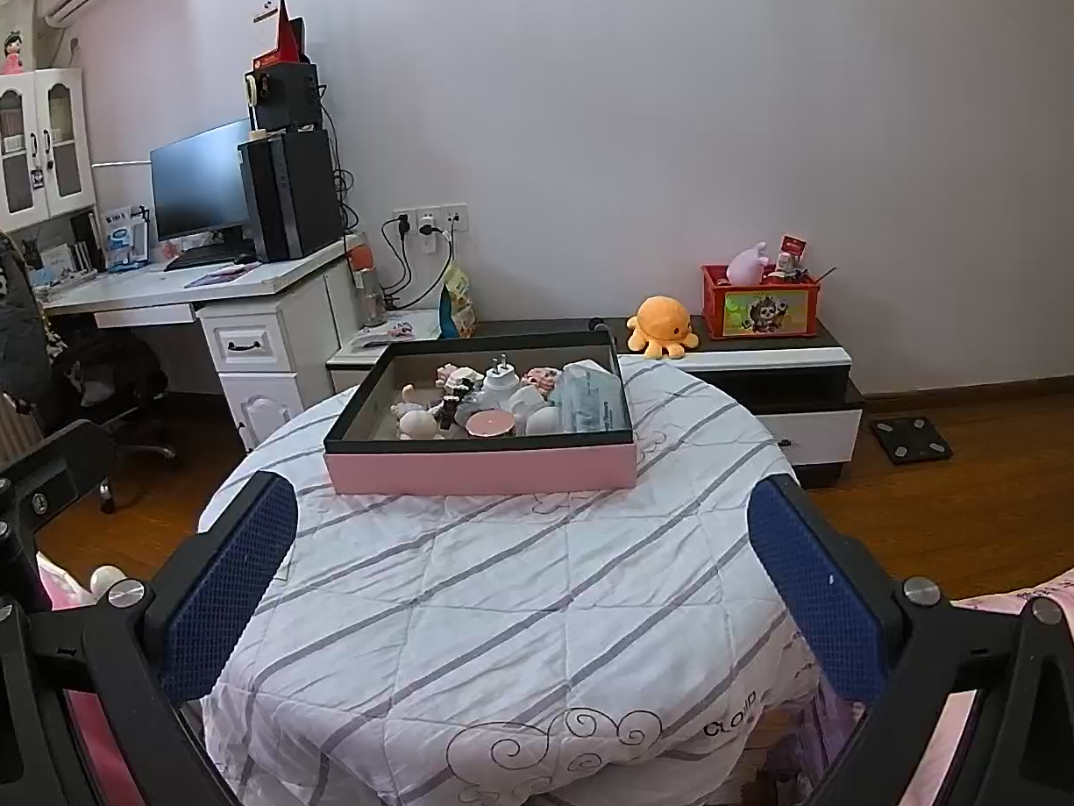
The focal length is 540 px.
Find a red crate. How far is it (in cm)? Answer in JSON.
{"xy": [770, 308], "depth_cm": 141.0}
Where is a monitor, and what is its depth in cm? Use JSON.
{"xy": [200, 193], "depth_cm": 164.5}
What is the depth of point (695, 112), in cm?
146.6
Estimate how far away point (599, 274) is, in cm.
168.7
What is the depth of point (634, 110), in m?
1.497
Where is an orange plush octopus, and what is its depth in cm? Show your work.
Position in the image: (662, 331)
Edges: (629, 327), (689, 327)
Span in the image = 689 - 629 = 60 px
True span ≈ 16.7 cm
Distance from the camera = focal length * true span / span in the image = 540 * 16.7 / 60 = 150.3 cm
